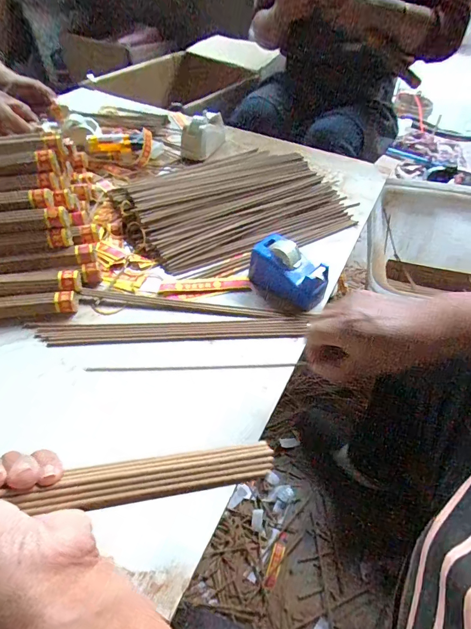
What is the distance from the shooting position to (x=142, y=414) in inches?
14.87

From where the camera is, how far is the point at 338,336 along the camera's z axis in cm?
31.0

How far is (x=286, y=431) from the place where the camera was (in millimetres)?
814

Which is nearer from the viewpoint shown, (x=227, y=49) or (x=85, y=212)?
(x=85, y=212)

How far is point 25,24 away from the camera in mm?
1908

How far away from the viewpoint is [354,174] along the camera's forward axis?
0.709 m

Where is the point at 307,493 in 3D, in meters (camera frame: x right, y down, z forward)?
(0.142, 0.352, 0.735)

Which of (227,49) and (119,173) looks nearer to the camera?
(119,173)

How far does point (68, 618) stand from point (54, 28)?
241.6 centimetres

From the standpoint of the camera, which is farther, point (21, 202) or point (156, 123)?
point (156, 123)

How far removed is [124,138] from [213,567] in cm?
78.1

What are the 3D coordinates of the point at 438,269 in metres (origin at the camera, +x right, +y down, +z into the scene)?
(0.547, -0.120, 1.007)

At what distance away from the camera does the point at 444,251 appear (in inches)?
38.96

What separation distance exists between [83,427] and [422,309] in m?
0.337

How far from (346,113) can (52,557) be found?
0.945 metres

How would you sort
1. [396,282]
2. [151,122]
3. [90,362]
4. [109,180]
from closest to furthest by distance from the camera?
[90,362], [109,180], [151,122], [396,282]

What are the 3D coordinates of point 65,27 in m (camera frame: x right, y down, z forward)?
(-0.832, -1.404, 1.827)

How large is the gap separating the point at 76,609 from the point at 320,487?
2.140 feet

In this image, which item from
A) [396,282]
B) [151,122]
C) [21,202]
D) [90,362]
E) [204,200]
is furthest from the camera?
[396,282]

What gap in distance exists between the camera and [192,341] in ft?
1.422

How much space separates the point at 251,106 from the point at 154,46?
5.252 feet

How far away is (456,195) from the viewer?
0.919 meters

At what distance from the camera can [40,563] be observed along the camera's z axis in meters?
0.174
